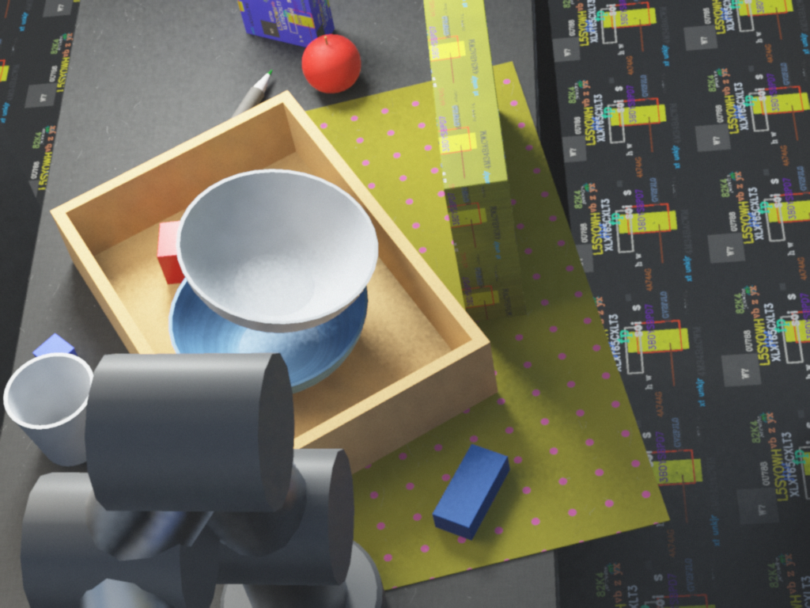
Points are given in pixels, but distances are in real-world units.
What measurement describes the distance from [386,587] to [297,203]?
377 mm

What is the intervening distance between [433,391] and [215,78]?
1.716 feet

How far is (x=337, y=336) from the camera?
1.662 metres

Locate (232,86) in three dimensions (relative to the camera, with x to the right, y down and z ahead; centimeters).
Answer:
(-18.2, -22.9, 190.4)

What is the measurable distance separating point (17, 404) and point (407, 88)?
53.4 centimetres

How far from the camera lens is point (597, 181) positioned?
2.997 metres

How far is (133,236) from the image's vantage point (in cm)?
178.6

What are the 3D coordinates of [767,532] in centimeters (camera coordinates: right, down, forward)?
(51.3, 32.3, 255.3)

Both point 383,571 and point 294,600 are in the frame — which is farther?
point 383,571

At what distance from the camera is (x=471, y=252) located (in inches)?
62.57

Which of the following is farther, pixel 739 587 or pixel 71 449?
pixel 739 587

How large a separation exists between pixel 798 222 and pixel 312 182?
1.418 m

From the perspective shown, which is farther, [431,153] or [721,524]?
[721,524]

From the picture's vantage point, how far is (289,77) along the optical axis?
6.234 ft

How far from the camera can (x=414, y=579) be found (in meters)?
1.510

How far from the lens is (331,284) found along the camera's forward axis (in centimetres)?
165.0

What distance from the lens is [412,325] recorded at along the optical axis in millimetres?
1671
